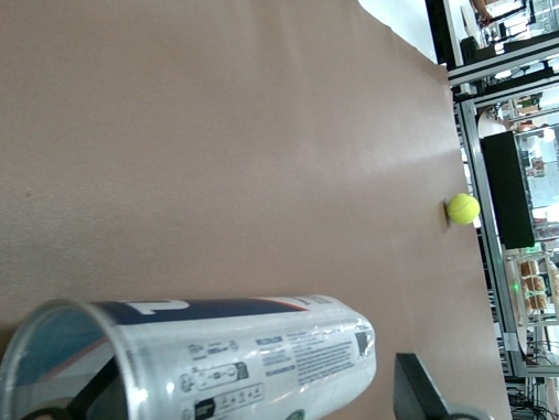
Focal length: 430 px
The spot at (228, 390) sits 15.8 cm from the camera.
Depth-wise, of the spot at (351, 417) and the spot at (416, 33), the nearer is the spot at (351, 417).
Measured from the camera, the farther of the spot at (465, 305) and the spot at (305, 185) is the spot at (465, 305).
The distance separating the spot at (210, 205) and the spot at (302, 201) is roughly 12.4 cm.
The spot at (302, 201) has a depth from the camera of 38.1 cm.
